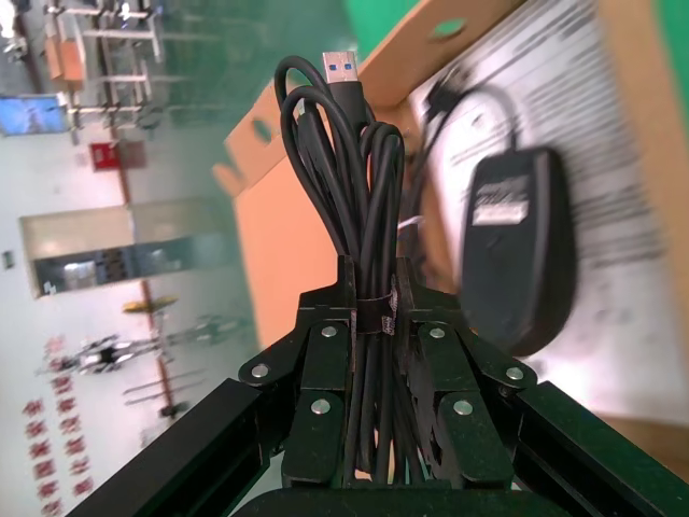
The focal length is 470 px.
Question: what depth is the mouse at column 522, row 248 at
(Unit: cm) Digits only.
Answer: 22.8

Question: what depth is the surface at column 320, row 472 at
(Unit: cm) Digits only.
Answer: 7.9

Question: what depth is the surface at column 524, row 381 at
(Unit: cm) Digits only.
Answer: 10.5

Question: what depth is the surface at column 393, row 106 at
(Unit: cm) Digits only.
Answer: 30.7

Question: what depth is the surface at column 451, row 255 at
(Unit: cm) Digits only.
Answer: 29.0

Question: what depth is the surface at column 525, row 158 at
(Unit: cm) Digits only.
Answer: 22.2

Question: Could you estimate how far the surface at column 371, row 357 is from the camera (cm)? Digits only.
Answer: 15.6

